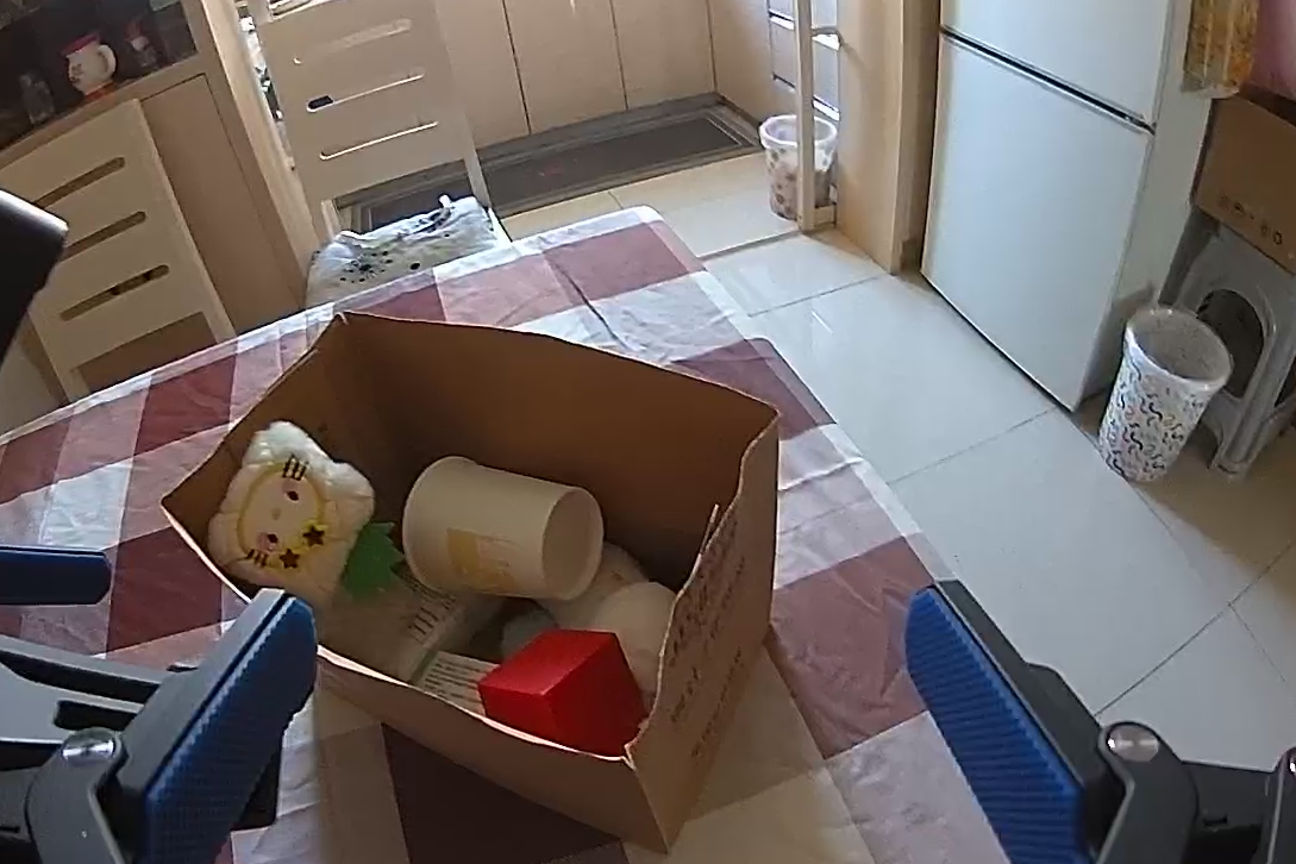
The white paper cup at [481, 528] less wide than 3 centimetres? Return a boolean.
false

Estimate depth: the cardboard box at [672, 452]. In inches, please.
12.5 inches from the camera.

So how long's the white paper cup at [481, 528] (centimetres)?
around 9.5 centimetres

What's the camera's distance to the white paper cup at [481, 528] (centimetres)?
About 32.4 centimetres from the camera.

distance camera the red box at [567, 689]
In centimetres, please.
About 25.4 centimetres from the camera.

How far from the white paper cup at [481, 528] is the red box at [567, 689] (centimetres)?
I get 9.4 centimetres.

